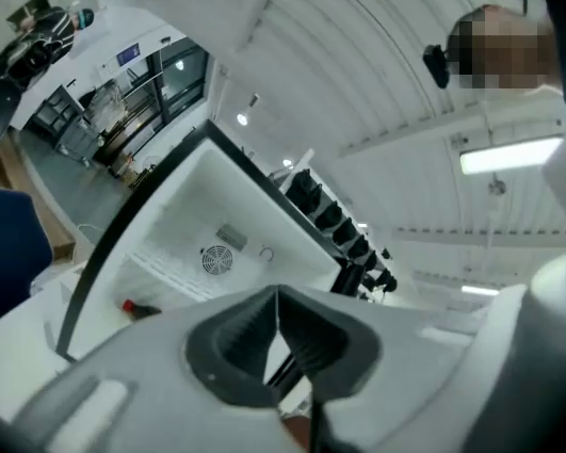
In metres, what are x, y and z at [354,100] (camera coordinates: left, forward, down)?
(-0.875, 1.483, -1.445)

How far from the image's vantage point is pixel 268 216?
0.33 m

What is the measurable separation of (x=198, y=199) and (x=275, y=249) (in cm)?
29.9

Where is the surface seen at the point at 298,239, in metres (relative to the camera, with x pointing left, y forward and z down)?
(-0.035, 0.355, 0.028)

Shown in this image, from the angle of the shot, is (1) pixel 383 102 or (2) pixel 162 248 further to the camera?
(1) pixel 383 102

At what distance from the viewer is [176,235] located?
376 mm

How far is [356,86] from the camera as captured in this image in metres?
1.32

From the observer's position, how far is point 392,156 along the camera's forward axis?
177.0cm

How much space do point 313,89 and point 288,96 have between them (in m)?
0.42

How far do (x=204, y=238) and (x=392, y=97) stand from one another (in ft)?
6.87

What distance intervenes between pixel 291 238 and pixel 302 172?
0.91 meters

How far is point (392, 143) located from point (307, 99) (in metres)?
1.24

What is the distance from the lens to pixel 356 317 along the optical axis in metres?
0.07

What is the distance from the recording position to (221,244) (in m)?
0.45

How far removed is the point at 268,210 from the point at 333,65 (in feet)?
6.62

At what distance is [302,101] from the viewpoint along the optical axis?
1.83 m

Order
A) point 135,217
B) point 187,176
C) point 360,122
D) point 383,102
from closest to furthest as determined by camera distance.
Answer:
point 135,217
point 187,176
point 383,102
point 360,122

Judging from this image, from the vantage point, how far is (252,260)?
1.698ft

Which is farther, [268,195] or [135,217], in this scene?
[268,195]

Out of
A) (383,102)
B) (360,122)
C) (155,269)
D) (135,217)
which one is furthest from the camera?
(360,122)

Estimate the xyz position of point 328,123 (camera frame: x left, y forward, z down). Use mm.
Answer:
(-667, 1944, -1425)

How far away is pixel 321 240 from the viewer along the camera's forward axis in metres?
0.36

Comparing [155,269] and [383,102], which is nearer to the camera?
[155,269]
